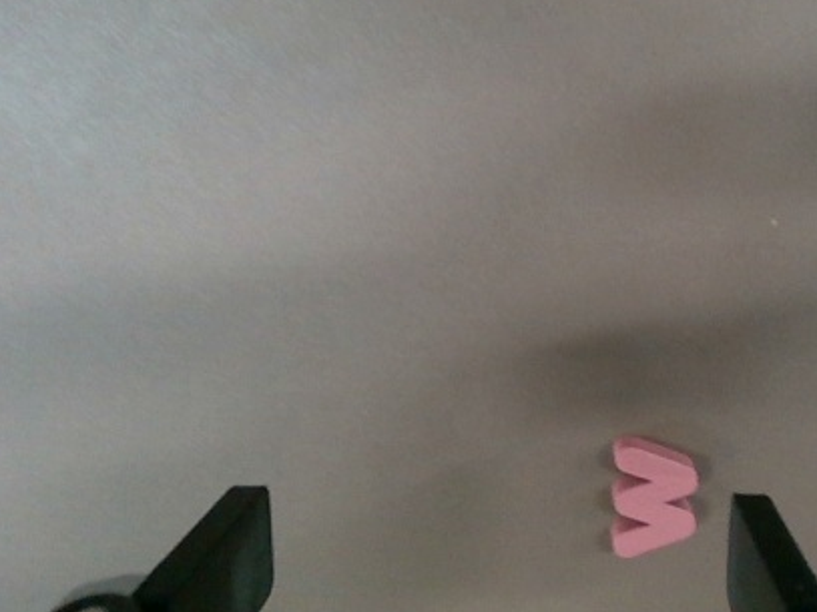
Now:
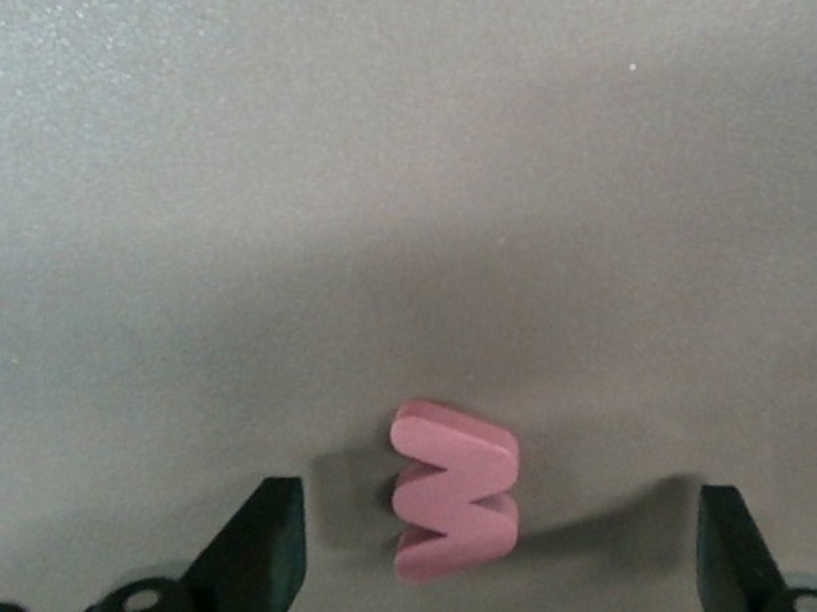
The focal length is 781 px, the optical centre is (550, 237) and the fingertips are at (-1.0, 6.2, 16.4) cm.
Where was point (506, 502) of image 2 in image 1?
[690, 503]
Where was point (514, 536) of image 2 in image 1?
[694, 526]
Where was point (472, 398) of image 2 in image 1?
[665, 434]
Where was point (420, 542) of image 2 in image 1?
[630, 529]
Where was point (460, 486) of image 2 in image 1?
[660, 492]
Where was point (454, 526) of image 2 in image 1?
[655, 519]
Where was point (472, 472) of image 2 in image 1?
[668, 483]
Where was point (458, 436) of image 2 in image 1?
[660, 459]
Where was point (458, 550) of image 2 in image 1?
[657, 535]
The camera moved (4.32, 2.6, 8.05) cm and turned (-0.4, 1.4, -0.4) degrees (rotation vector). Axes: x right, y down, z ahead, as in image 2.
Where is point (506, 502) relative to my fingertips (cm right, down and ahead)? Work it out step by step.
Same point in image 1: (690, 503)
Lens distortion: small
With the camera's turn undone = (690, 503) rotated by (0.4, -1.4, 0.4) degrees = (668, 497)
Disparity in x = 668 - 506 = 162 px
Pixels from centre = 668 - 550 = 118 px
Depth = (focal length × move right - pixels from centre × move ahead) / disparity = (781 × 4.32 - 118 × 8.05) / 162 = (3373.92 - 949.9) / 162 = 2424.02 / 162 = 15.0 cm
Right of the camera = (x - centre x) × depth / focal length = (506 - 550) × 15.0 / 781 = -0.8 cm
Down from the camera = (y - centre y) × depth / focal length = (502 - 237) × 15.0 / 781 = 5.1 cm
Offset = (right, down, depth) - fingertips = (-0.8, 5.1, 15.0) - (-1.0, 6.2, 16.4) = (0.2, -1.1, -1.4) cm
Between the fingers? maybe
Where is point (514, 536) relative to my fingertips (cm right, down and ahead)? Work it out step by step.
Same point in image 1: (694, 526)
Lens distortion: small
With the camera's turn undone = (694, 526) rotated by (0.4, -1.4, 0.4) degrees = (672, 520)
Disparity in x = 672 - 514 = 158 px
Pixels from centre = 672 - 550 = 122 px
Depth = (focal length × move right - pixels from centre × move ahead) / disparity = (781 × 4.32 - 122 × 8.05) / 158 = (3373.92 - 982.1) / 158 = 2391.82 / 158 = 15.1 cm
Right of the camera = (x - centre x) × depth / focal length = (514 - 550) × 15.1 / 781 = -0.7 cm
Down from the camera = (y - centre y) × depth / focal length = (536 - 237) × 15.1 / 781 = 5.8 cm
Offset = (right, down, depth) - fingertips = (-0.7, 5.8, 15.1) - (-1.0, 6.2, 16.4) = (0.3, -0.4, -1.3) cm
Between the fingers? yes
